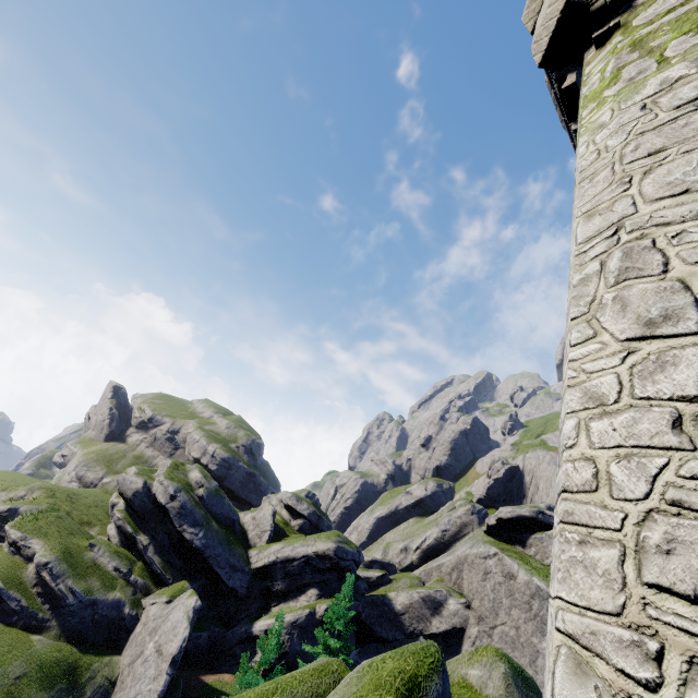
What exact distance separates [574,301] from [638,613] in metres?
2.31

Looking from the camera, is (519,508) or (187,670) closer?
(187,670)

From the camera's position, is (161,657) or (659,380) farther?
(161,657)

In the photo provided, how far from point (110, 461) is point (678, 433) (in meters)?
73.9

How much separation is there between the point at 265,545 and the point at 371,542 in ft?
117

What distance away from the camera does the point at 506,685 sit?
17.8ft

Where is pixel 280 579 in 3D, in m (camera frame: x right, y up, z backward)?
(-7.01, -23.73, -35.91)

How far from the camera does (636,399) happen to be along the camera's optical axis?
224cm

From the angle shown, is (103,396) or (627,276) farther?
(103,396)

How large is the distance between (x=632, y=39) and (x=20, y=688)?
40925 mm

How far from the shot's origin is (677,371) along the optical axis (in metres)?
2.17

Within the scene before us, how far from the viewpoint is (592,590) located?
6.36 ft

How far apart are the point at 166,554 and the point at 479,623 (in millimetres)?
33082

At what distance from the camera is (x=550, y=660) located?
81.0 inches

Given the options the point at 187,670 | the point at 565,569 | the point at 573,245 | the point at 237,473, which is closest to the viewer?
the point at 565,569

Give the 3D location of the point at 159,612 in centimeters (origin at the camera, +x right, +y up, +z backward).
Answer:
(-1641, -2284, -3027)

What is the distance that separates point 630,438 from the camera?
2.14m

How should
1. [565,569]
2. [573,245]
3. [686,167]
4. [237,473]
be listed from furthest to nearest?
[237,473] → [573,245] → [686,167] → [565,569]

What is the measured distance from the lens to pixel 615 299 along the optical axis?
274cm

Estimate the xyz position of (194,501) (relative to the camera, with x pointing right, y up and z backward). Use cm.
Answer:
(-1669, -1646, -3775)

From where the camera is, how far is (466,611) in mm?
37438

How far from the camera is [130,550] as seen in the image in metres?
36.0

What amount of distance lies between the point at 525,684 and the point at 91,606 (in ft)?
125
